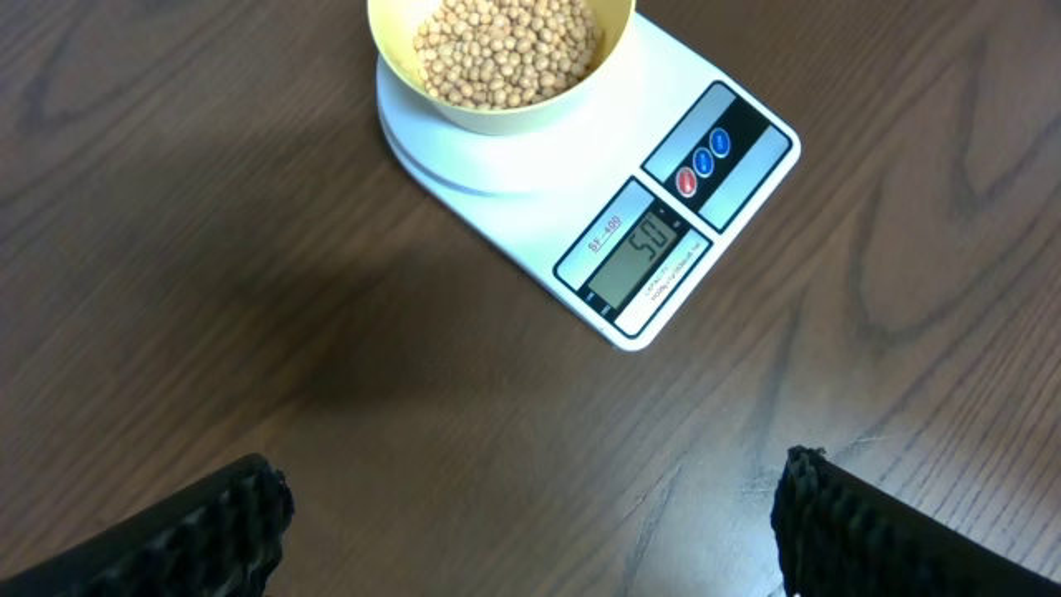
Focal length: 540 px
1. Suppose the small blue label at pixel (720, 138) gets bumped leftward in the photo. Does that move it toward the centre?
yes
2. In photo terms, if a rope tied to the small blue label at pixel (720, 138) is pulled leftwards, does the small blue label at pixel (720, 138) move away from the centre or toward the centre?
toward the centre
